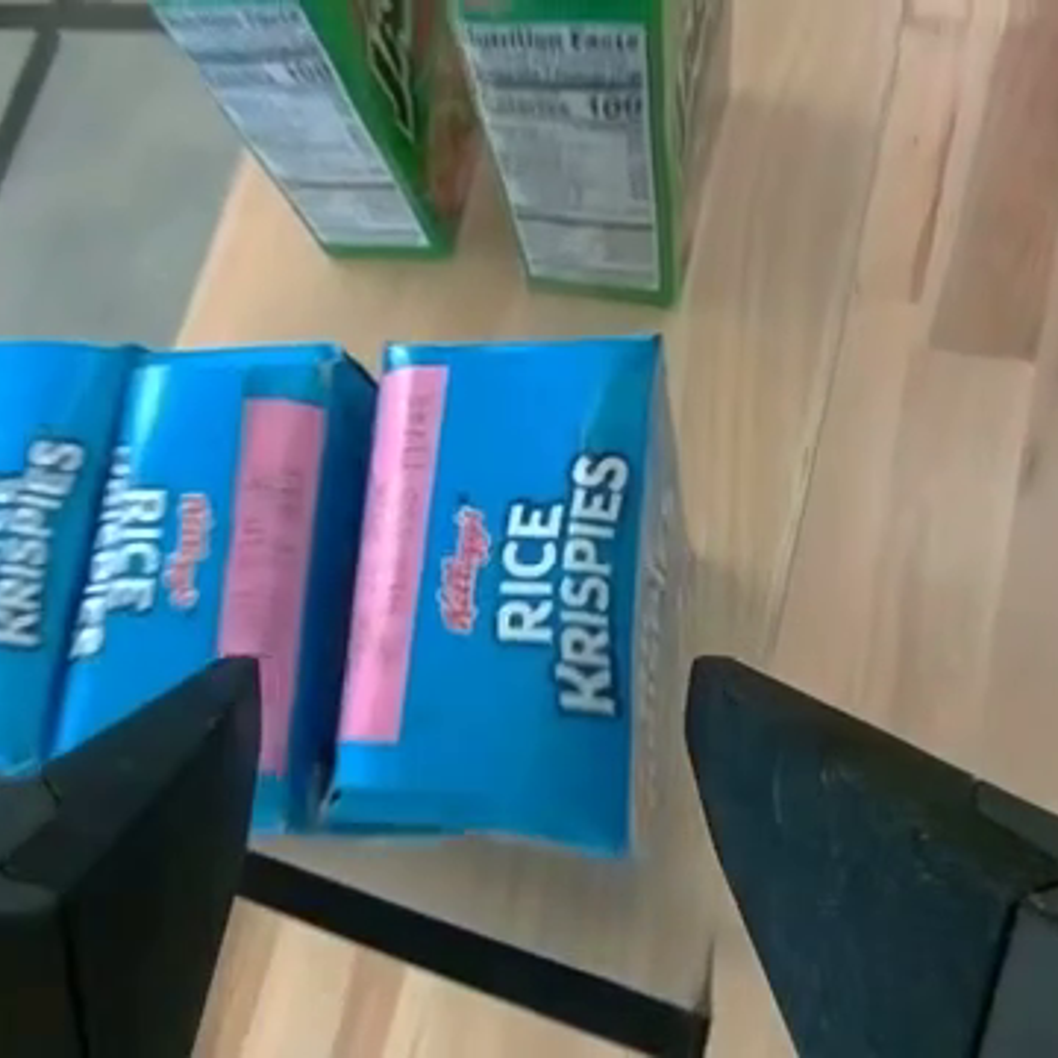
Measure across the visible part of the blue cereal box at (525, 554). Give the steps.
Actual size ≈ 6.6 cm
Endpoints: (490, 831), (552, 342)
Size in the image = √((552 − 490)² + (831 − 342)²) = 493 px
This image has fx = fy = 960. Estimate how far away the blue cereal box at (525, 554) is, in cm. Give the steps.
Distance from the camera = focal length × actual size / size in the image = 960 × 6.6 / 493 = 12.9 cm
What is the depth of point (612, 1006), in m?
0.22
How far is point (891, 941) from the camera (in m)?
0.07
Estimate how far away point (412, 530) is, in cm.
13.0
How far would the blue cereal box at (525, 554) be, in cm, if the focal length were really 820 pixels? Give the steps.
Distance from the camera = focal length × actual size / size in the image = 820 × 6.6 / 493 = 11.0 cm
